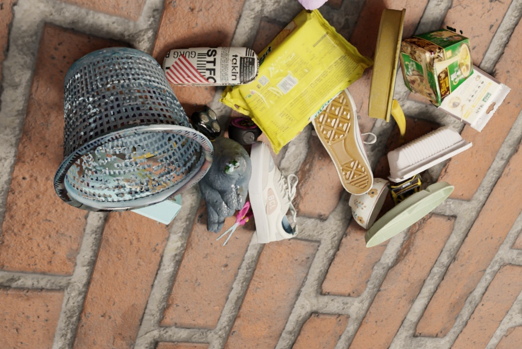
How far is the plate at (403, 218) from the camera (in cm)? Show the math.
Opposite edges: (366, 244), (453, 185)
Actual size ≈ 22.7 cm
Size in the image = √((453 - 366)² + (244 - 185)²) = 105 px
Focal length ≈ 560 px
Depth = focal length × actual size / size in the image = 560 × 22.7 / 105 = 121.1 cm
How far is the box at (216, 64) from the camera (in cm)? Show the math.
Opposite edges: (163, 66), (258, 66)
Actual size ≈ 16.0 cm
Size in the image = 258 - 163 = 95 px
Depth = focal length × actual size / size in the image = 560 × 16.0 / 95 = 94.3 cm
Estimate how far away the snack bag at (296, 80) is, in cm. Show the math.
Opposite edges: (340, 33), (254, 123)
Actual size ≈ 22.0 cm
Size in the image = √((340 - 254)² + (123 - 33)²) = 124 px
Depth = focal length × actual size / size in the image = 560 × 22.0 / 124 = 99.4 cm
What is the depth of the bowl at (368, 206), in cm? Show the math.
Opposite edges: (381, 178), (358, 224)
Actual size ≈ 11.1 cm
Size in the image = √((381 - 358)² + (224 - 178)²) = 51 px
Depth = focal length × actual size / size in the image = 560 × 11.1 / 51 = 121.9 cm
